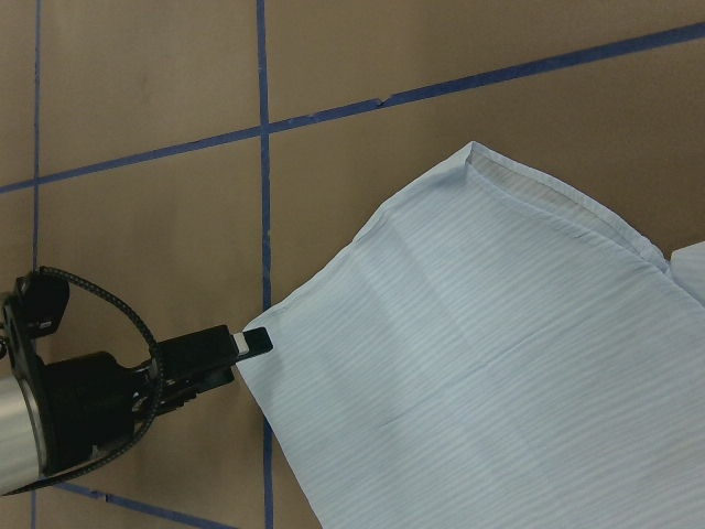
3D distance between the surface at (416, 123) and the surface at (465, 93) (centimetres) ... 4.5
camera-to-surface at (87, 440) distance (centimetres) ... 32.2
true distance the surface at (625, 377) to the surface at (87, 440) (centimetres) ... 35.4
